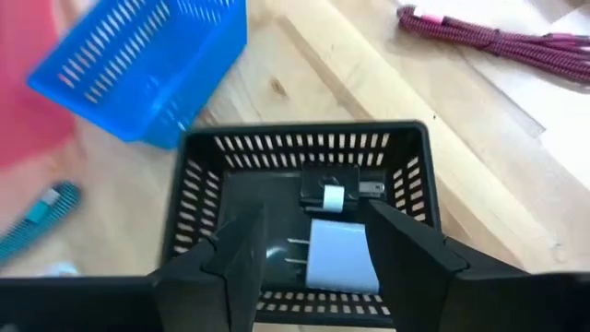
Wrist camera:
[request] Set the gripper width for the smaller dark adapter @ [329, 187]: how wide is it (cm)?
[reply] 4 cm
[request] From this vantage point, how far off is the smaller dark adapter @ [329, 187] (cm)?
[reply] 19 cm
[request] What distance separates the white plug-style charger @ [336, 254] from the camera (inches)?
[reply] 7 in
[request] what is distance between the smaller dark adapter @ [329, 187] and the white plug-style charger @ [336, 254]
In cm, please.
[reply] 4 cm
